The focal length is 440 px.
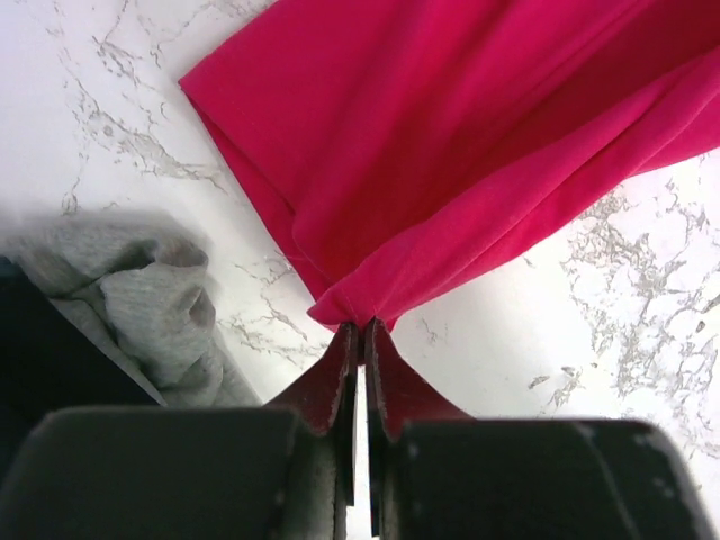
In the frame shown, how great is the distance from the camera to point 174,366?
221 mm

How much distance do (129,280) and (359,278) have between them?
11.4 cm

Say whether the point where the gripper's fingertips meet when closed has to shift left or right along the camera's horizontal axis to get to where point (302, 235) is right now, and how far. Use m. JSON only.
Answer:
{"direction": "left", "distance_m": 0.030}

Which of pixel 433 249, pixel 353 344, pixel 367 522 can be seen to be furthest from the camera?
pixel 367 522

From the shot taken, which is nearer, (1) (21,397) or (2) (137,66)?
(1) (21,397)

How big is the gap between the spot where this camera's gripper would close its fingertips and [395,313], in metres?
0.018

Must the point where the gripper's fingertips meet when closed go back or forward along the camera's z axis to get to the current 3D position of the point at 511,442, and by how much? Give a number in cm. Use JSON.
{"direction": "back", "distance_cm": 11.7}

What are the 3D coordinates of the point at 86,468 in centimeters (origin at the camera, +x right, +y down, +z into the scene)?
(-2.0, 1.4, 3.1)

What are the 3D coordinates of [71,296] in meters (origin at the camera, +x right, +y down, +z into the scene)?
(-0.151, 0.013, 0.223)

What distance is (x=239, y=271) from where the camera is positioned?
0.237 metres

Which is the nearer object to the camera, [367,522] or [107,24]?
[107,24]

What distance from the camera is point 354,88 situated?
206 mm

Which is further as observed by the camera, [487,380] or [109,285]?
[487,380]

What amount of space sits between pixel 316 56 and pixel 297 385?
165 mm

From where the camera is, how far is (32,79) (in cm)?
19.5

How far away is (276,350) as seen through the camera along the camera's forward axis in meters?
0.257

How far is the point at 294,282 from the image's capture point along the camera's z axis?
243mm

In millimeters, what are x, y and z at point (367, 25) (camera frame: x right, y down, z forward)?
(0, -112, 199)

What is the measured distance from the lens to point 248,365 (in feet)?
0.846

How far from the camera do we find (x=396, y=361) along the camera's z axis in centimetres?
10.3

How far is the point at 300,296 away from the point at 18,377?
129 millimetres

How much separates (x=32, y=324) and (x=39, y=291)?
15mm

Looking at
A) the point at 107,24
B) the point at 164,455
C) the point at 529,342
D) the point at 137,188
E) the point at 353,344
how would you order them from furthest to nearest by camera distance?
1. the point at 529,342
2. the point at 137,188
3. the point at 107,24
4. the point at 353,344
5. the point at 164,455

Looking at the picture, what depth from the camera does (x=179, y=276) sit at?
0.203 metres

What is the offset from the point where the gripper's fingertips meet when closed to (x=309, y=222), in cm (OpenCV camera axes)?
(-2.6, -4.3, 6.7)

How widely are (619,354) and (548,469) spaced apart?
0.300 m

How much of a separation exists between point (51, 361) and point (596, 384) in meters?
0.309
